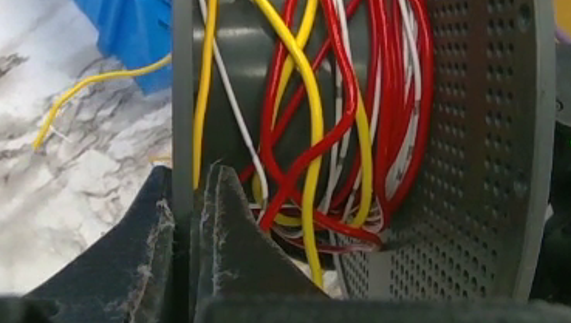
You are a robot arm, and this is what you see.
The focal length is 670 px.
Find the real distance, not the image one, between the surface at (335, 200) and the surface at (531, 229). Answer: approx. 5.5 cm
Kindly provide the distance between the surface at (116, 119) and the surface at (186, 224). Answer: approx. 47.3 cm
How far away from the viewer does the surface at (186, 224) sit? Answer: approx. 10.7 cm
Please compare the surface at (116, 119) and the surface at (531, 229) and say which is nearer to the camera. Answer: the surface at (531, 229)
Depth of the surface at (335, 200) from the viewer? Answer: approx. 17.2 cm
